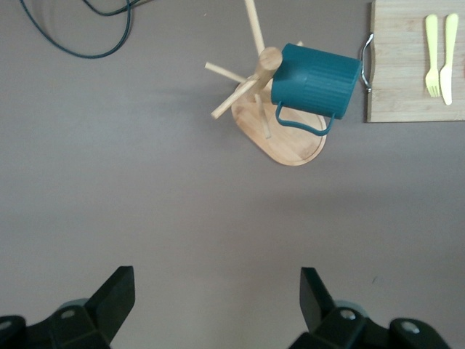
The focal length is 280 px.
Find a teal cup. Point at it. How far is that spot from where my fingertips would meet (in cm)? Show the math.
Where the fingertips would meet: pixel (217, 284), depth ≈ 16.4 cm
Teal cup: pixel (314, 80), depth ≈ 33.5 cm
Ahead = object depth - fingertip depth = 33.5 - 16.4 = 17.1 cm
Right of the fingertips ≈ 10.5 cm
Down from the fingertips ≈ -17.8 cm
Distance = √(ahead² + right² + down²) = √(17.1² + 10.5² + (-17.8)²) = 26.8 cm
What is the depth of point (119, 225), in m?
0.616
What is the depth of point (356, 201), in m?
0.619
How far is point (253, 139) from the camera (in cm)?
58.7
